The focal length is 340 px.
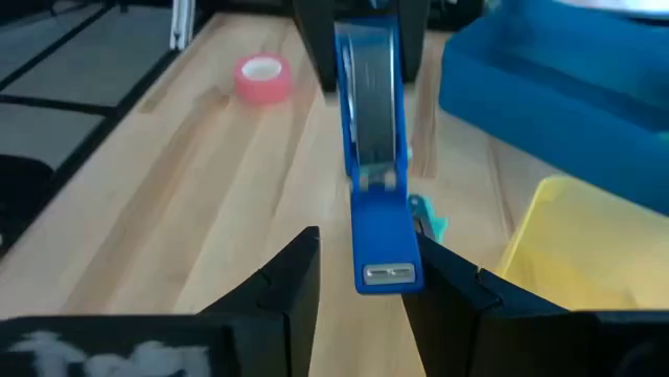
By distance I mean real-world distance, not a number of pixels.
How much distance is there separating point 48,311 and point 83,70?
2.35m

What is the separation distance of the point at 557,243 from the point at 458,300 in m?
0.22

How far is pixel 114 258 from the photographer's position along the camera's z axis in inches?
9.80

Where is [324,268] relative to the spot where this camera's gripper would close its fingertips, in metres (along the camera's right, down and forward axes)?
(-0.017, 0.041, 0.137)

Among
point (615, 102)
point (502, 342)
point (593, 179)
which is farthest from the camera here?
point (615, 102)

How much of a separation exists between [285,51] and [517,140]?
0.29 metres

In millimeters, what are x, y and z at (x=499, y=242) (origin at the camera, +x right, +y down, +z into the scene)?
(128, 43, 261)

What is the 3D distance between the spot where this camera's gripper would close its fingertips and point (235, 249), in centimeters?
17.0

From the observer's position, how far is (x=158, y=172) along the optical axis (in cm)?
30.3

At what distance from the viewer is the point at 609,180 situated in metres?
0.28

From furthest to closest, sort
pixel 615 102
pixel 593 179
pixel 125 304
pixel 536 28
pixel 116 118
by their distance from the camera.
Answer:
pixel 536 28 → pixel 615 102 → pixel 116 118 → pixel 593 179 → pixel 125 304

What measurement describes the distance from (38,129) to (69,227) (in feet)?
6.29

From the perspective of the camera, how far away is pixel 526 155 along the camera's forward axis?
0.32m

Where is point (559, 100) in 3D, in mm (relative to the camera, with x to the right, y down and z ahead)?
(183, -70, 272)

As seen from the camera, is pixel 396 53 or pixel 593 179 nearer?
pixel 396 53

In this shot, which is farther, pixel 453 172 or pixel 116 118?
pixel 116 118

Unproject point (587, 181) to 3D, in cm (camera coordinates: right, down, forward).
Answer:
(22.5, -0.4, 29.8)

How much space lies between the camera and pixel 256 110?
1.185ft

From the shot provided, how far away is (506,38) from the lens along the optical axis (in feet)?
1.39

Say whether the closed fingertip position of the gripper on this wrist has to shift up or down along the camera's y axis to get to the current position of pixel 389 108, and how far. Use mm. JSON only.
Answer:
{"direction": "up", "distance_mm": 38}

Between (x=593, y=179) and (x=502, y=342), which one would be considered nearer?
(x=502, y=342)

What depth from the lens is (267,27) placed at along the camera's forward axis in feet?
1.58

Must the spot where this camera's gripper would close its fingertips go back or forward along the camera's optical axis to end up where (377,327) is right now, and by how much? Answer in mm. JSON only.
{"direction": "forward", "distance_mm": 111}

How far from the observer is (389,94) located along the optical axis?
0.08m

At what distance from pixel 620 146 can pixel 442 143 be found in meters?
0.14

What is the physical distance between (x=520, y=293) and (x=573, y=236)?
20.7 cm

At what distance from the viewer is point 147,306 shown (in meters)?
0.23
